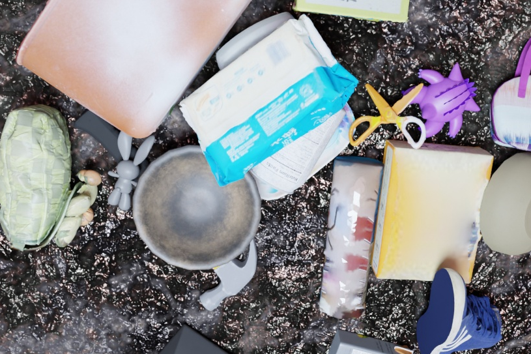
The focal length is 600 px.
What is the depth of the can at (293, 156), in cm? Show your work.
Opposite edges: (252, 174), (347, 112)
Real span ≈ 14.9 cm
Span in pixels = √((347 − 252)² + (174 − 112)²) = 113 px
Depth = focal length × real span / span in pixels = 600 × 14.9 / 113 = 79.1 cm
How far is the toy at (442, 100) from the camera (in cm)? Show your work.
Opposite edges: (454, 64), (454, 137)
Real span ≈ 9.9 cm
Span in pixels = 137 − 64 = 73 px
Depth = focal length × real span / span in pixels = 600 × 9.9 / 73 = 81.4 cm
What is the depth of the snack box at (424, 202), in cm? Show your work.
Opposite edges: (440, 144), (423, 280)
Real span ≈ 19.8 cm
Span in pixels = √((440 − 423)² + (280 − 144)²) = 137 px
Depth = focal length × real span / span in pixels = 600 × 19.8 / 137 = 86.7 cm
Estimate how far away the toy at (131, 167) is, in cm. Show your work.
Opposite edges: (149, 135), (122, 210)
Real span ≈ 10.5 cm
Span in pixels = √((149 − 122)² + (210 − 135)²) = 80 px
Depth = focal length × real span / span in pixels = 600 × 10.5 / 80 = 78.8 cm
